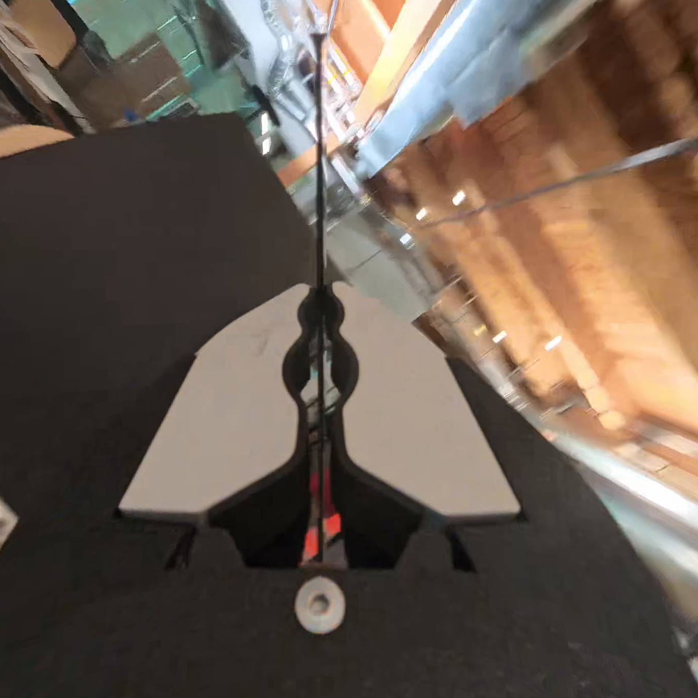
The z-distance from the camera to point <593, 497> is 7.1cm.
The z-distance from the camera to point <591, 214> is 295.4cm.
The z-distance from the camera to the thin black plate at <319, 170> is 14.9cm.
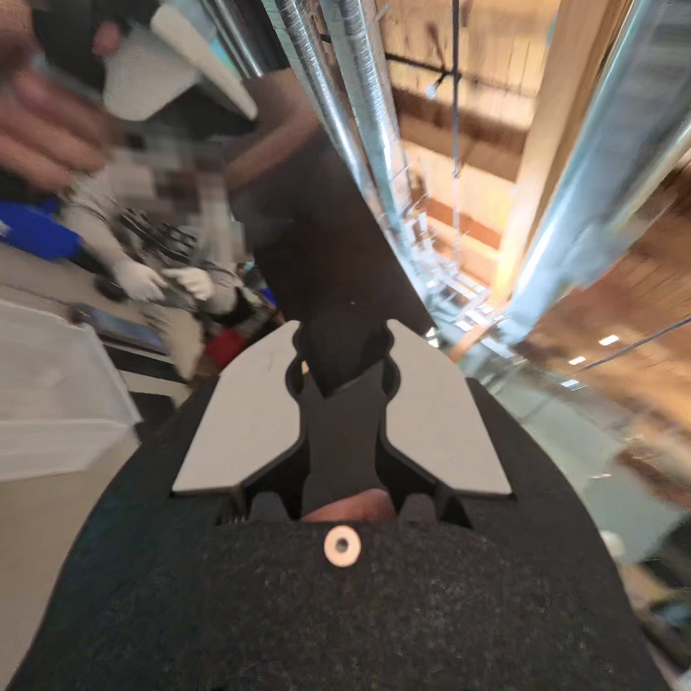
The z-distance from the camera to point <620, 345> is 402.5cm.
The z-distance from the camera to the gloved person at <142, 284> is 90.7cm.
The z-distance from the camera to point <493, 237> is 402.1cm.
